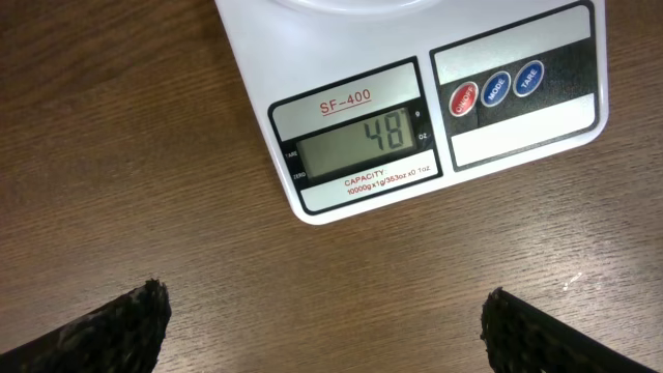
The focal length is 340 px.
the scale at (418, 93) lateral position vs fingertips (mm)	right 38
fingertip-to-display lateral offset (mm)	right 22
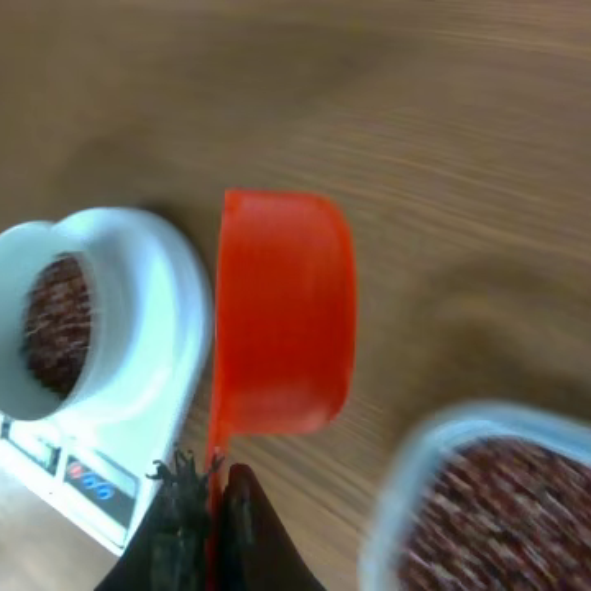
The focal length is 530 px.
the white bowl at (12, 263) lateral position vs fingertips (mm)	left 140
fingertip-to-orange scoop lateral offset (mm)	right 12
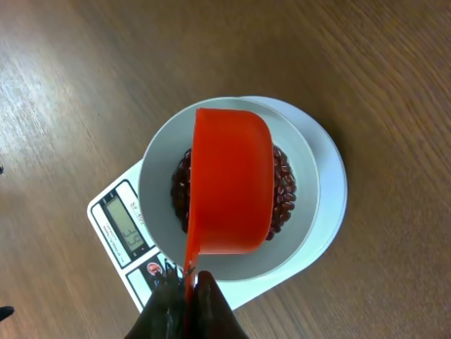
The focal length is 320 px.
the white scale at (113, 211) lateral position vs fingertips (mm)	left 77
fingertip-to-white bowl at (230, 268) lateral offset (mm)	right 26
